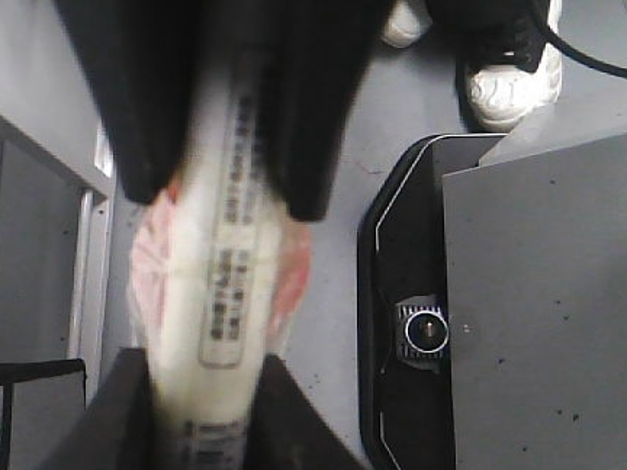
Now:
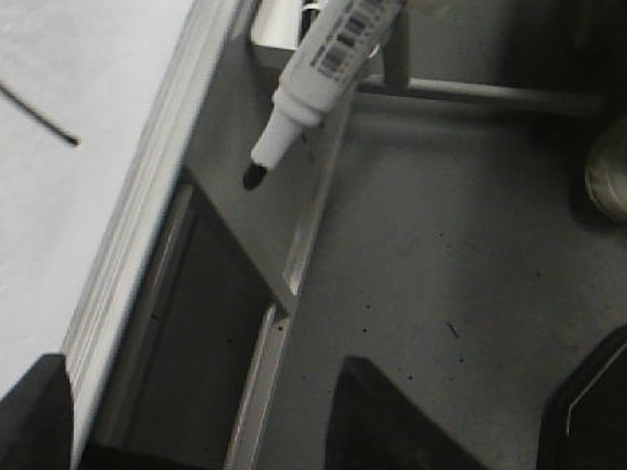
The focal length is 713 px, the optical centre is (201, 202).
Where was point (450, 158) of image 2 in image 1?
hidden
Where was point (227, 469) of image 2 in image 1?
[70, 356]
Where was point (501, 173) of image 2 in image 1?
hidden
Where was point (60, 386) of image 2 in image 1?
on the gripper
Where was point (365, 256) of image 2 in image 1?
hidden
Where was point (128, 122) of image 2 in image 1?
out of view
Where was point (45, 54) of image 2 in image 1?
out of view
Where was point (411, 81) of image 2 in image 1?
out of view
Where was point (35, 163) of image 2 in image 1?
out of view
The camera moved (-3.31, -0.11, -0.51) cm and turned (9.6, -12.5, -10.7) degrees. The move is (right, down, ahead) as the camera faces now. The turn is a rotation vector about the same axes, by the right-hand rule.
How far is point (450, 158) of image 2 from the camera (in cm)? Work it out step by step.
In image 1: hidden, so can't triangulate
Depth ≈ 113.7 cm
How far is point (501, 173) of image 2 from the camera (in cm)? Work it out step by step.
In image 1: hidden, so can't triangulate
Depth ≈ 110.2 cm
